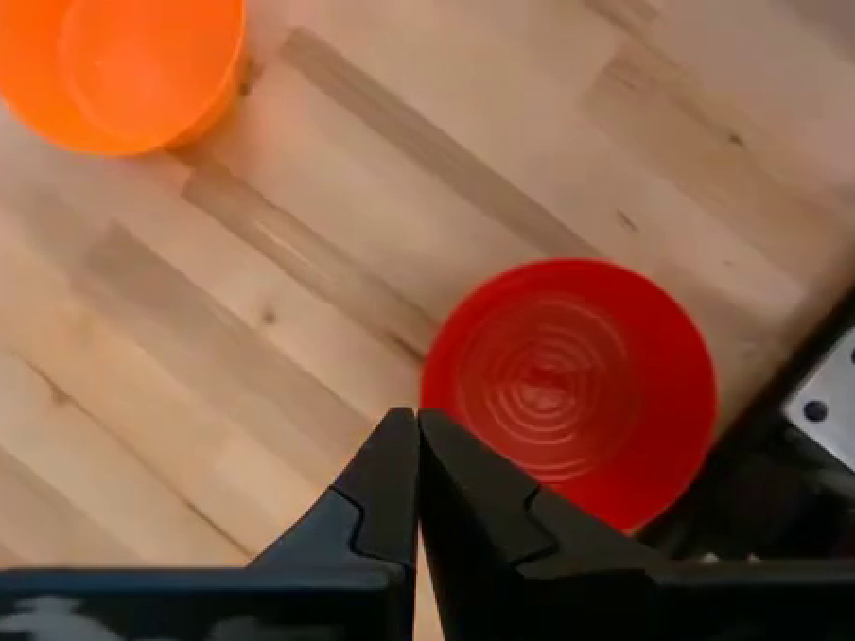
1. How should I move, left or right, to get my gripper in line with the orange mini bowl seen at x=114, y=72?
left
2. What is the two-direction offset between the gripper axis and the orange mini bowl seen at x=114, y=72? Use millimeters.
left: 137, up: 72
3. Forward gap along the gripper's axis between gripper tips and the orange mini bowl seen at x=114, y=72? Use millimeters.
234
